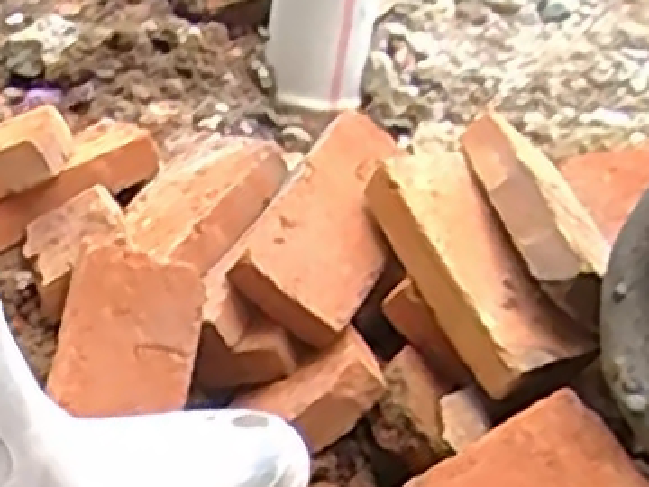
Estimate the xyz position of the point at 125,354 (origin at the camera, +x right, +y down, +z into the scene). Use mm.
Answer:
(-134, 75, 721)

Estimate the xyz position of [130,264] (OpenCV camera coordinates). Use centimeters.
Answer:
(-13.3, 1.4, 73.4)

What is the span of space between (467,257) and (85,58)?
0.551 metres

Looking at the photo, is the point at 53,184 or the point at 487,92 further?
the point at 487,92

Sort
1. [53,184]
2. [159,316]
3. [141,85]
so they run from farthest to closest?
[141,85] → [53,184] → [159,316]

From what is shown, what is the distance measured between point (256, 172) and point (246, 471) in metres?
0.291

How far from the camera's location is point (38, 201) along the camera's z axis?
819 mm

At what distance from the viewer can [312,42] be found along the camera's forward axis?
1.177 metres

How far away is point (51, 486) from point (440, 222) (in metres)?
0.348

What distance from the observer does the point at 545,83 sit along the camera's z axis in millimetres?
1208

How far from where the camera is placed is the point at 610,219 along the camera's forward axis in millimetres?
871

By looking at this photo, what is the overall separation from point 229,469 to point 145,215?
0.287m

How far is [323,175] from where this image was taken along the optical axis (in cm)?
83.3

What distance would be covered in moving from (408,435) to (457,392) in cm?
5.0

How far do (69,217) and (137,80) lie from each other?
1.139 feet

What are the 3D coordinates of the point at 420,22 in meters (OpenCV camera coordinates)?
(0.115, -0.268, 1.337)

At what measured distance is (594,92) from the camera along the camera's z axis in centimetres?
120.4

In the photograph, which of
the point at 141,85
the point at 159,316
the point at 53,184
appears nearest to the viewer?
the point at 159,316

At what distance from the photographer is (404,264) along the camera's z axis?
81.0 cm

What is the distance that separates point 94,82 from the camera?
1.133 meters

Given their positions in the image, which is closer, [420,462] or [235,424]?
[235,424]

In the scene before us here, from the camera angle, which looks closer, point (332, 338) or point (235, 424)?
point (235, 424)

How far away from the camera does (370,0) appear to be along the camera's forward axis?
1.227 metres
